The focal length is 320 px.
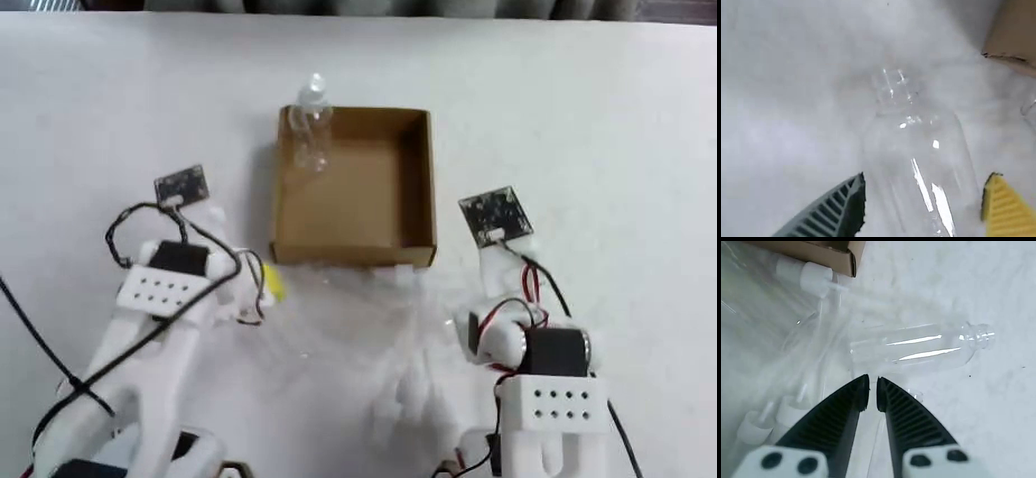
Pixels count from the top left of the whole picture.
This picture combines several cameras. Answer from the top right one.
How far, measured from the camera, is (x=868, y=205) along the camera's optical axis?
16.8cm

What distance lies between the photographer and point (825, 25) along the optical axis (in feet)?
0.453

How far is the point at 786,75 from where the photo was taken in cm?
14.4

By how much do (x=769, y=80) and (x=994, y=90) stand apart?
0.105 m

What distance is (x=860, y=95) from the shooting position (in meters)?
0.148

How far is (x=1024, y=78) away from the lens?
5.90 inches

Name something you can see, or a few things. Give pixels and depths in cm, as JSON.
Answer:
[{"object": "uncapped bottle", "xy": [915, 154], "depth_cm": 15.9}]

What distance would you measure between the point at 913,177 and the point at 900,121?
1.23 inches

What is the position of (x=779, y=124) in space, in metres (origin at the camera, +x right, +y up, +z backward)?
(-0.047, -0.003, -0.151)

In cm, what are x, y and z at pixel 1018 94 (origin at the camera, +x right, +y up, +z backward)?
(6.7, 1.1, -15.2)

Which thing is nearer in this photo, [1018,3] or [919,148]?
[1018,3]

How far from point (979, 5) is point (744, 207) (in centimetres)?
14.9

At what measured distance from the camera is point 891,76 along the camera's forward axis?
0.146 m

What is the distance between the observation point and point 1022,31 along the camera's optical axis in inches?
4.32

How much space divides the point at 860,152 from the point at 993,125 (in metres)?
0.067

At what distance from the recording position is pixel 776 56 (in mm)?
141
